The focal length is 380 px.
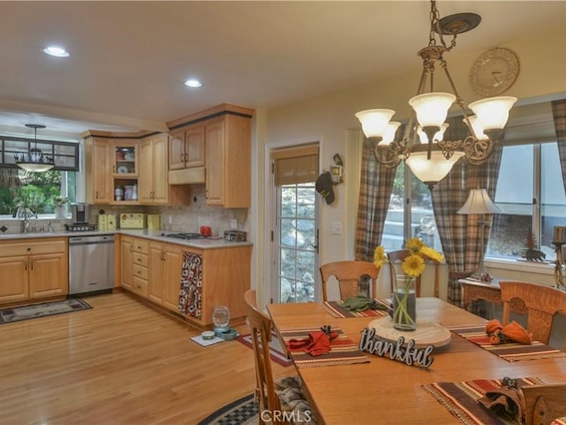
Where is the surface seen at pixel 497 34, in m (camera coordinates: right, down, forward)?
(1.30, -1.08, 2.31)

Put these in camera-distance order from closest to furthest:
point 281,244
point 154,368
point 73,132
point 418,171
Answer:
point 418,171
point 154,368
point 281,244
point 73,132

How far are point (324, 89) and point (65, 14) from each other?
208cm

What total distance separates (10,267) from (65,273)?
2.09 feet

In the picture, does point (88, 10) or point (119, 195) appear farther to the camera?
point (119, 195)

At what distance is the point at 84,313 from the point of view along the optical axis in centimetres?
452

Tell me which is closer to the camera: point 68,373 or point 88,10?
point 88,10

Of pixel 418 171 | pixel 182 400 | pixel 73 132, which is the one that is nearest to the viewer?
pixel 418 171

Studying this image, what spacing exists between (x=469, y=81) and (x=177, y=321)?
3678mm

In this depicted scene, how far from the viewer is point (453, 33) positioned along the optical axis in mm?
2183

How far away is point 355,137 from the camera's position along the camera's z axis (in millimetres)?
3455

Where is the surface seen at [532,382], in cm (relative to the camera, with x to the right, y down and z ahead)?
(85, 58, 130)

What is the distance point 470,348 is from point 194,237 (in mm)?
3651

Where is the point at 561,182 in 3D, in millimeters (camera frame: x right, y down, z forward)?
(2228, -244, 3063)

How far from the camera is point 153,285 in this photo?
4739 mm

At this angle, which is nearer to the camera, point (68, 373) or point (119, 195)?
point (68, 373)

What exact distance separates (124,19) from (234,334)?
2.89 meters

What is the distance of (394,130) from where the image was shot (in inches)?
77.5

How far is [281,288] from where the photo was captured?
419 centimetres

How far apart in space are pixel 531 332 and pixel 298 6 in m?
2.04

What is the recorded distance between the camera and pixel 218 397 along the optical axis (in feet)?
8.64

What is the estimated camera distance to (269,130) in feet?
13.7

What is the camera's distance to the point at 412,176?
11.8ft
